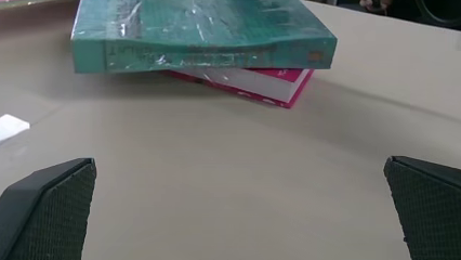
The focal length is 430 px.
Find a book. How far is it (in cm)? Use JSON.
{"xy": [133, 28], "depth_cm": 37.2}
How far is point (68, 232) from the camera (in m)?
0.083
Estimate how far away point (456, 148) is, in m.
0.351
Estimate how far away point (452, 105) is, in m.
0.415
